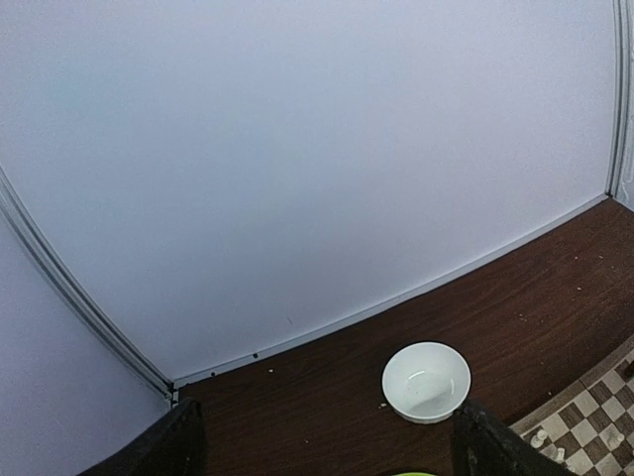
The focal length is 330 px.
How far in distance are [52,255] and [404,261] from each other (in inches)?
23.77

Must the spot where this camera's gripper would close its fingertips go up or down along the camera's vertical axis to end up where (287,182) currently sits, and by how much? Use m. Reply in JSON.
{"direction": "up", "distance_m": 0.144}

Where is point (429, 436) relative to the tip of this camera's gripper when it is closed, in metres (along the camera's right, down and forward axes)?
(0.141, 0.208, 0.303)

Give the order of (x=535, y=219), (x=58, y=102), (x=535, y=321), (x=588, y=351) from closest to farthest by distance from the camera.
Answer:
(x=58, y=102), (x=588, y=351), (x=535, y=321), (x=535, y=219)

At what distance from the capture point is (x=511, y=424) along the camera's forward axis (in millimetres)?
366

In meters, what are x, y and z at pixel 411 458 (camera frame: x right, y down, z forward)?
(0.115, 0.283, 0.379)

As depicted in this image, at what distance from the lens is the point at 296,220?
499 millimetres

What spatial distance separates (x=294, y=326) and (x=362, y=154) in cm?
33.7

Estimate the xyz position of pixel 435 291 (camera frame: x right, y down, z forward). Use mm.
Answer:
(207, 82, 607)

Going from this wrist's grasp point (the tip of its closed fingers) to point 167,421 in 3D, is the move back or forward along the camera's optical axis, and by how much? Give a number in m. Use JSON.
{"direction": "back", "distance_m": 0.019}

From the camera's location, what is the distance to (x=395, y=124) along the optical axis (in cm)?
45.8

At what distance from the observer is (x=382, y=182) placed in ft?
1.650

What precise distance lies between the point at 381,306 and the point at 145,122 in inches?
19.68

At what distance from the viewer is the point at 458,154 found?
1.669 ft

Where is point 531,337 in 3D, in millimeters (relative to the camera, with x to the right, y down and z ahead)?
(333, 146, 460)

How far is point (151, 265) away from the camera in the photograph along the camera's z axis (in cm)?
47.1

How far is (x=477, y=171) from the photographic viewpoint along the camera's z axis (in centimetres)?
53.7

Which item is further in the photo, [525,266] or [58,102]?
[525,266]

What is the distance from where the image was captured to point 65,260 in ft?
1.381

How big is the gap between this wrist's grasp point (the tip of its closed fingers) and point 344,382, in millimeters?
448

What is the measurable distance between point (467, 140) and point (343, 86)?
0.231m

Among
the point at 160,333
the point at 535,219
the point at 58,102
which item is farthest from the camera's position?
the point at 535,219

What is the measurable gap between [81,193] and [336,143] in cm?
37.3

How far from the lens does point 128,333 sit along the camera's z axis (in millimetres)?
527

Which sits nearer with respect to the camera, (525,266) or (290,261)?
(290,261)

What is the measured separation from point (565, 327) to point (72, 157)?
31.05 inches

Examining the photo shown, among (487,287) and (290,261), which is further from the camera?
(487,287)
